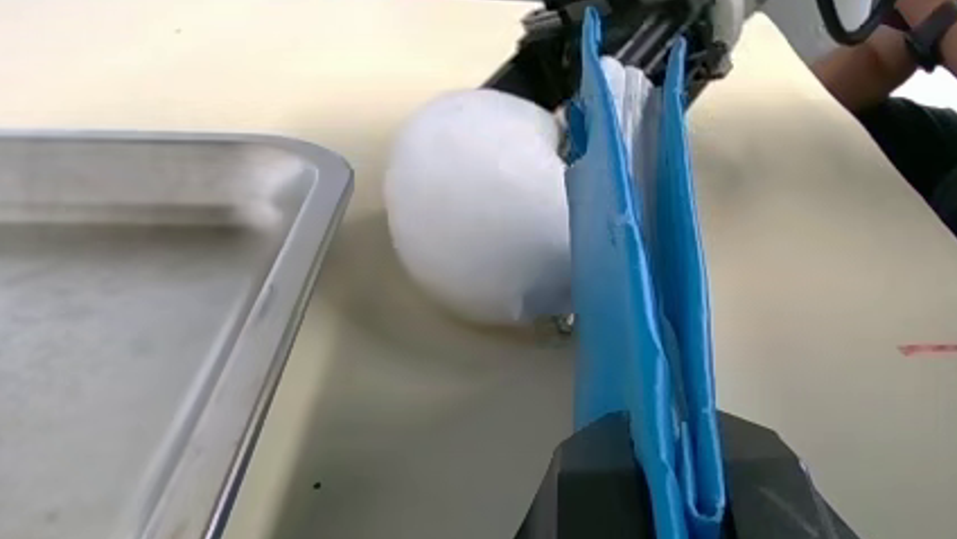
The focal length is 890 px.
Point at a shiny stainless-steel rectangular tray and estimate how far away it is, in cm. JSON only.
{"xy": [77, 305], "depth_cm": 24.7}
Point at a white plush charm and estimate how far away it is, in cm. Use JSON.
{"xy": [477, 215], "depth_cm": 23.1}
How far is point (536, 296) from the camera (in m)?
0.23
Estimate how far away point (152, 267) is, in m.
0.27
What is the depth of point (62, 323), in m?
0.24
